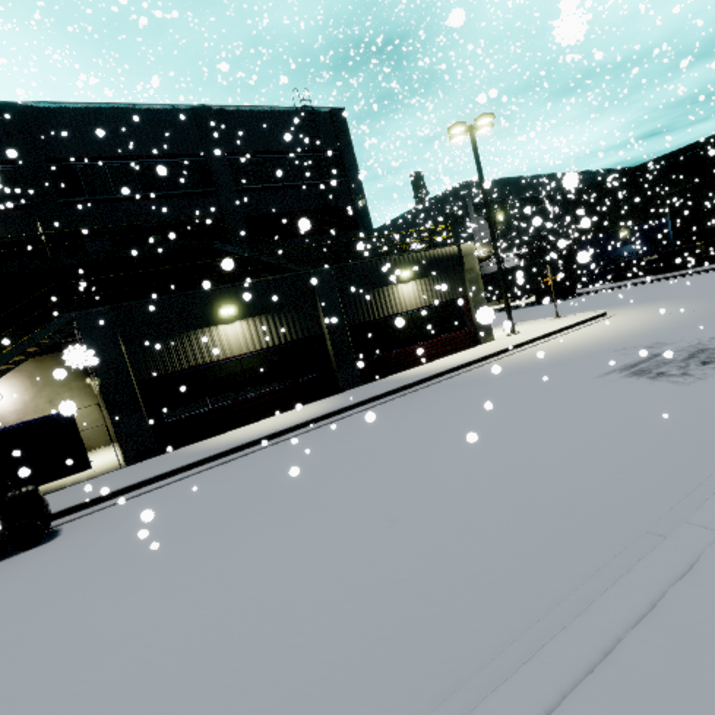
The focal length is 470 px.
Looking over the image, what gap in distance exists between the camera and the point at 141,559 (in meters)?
7.74

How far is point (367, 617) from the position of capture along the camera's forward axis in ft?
15.1

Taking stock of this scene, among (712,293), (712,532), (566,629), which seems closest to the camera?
(566,629)

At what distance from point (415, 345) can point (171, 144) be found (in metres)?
15.8

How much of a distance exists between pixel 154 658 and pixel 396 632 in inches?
106

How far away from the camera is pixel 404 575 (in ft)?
17.0

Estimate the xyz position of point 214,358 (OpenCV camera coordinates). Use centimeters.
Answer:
(-499, 10, 1675)

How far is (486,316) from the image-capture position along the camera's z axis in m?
4.29

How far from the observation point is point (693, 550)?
3807mm

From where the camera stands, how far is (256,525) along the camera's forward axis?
784 cm

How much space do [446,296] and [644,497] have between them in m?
17.3

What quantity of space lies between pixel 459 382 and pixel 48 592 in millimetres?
12186

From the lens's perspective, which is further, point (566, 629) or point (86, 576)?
point (86, 576)

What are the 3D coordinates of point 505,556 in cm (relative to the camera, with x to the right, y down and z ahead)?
(165, 221, 499)

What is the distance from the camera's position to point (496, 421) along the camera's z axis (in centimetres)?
1015

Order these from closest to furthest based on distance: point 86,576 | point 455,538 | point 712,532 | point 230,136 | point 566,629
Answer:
point 566,629 < point 712,532 < point 455,538 < point 86,576 < point 230,136

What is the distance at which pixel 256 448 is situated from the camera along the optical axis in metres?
13.5

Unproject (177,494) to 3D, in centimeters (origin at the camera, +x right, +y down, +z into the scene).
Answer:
(-419, 325, 1103)

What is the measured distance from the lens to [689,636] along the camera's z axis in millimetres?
3011

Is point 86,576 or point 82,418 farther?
point 82,418

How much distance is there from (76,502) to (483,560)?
35.1 ft

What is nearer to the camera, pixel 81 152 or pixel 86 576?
pixel 86 576

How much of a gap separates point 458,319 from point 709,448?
654 inches
